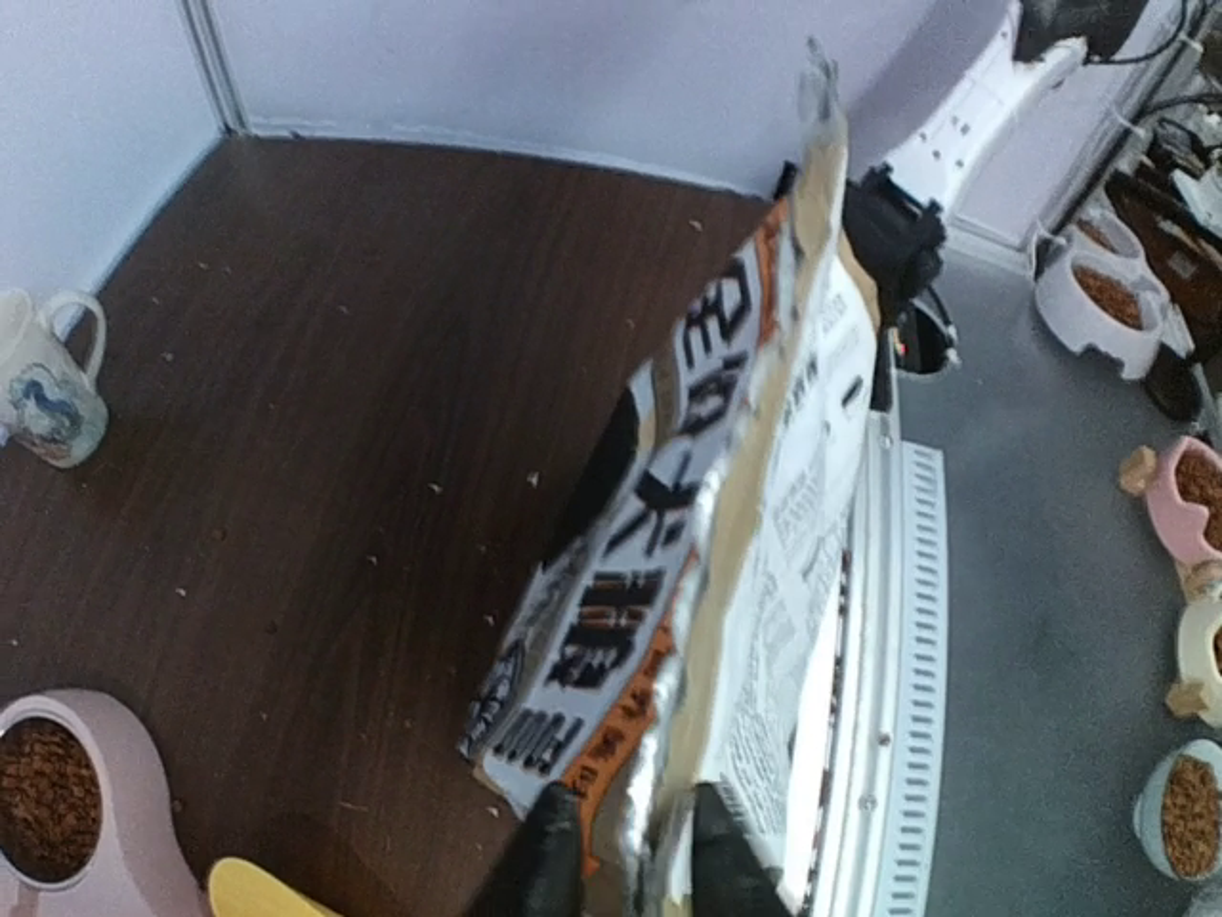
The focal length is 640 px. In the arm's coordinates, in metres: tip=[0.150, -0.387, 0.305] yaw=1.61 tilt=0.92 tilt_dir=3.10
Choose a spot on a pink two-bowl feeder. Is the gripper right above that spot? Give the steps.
Pink two-bowl feeder: pixel (134, 877)
Going straight down, the gripper lands at: (584, 801)
Error right in the picture ≈ -0.268 m
Error up in the picture ≈ -0.086 m
Picture right, in the arm's axes = (cos(yaw), sin(yaw)) = (cos(1.61), sin(1.61)) = (-0.039, 0.999)
Picture up, in the arm's axes = (-sin(yaw), cos(yaw)) = (-0.999, -0.039)
Move = error right * picture right + error up * picture up = -0.268 * (-0.039, 0.999) + (-0.086) * (-0.999, -0.039) = (0.096, -0.264) m
Goal = tip + move = (0.150, -0.387) + (0.096, -0.264) = (0.246, -0.651) m
Length of the move = sqrt(0.096^2 + (-0.264)^2) = 0.281 m
Lined up (within 0.02 m)? 0.281 >= 0.02, so no
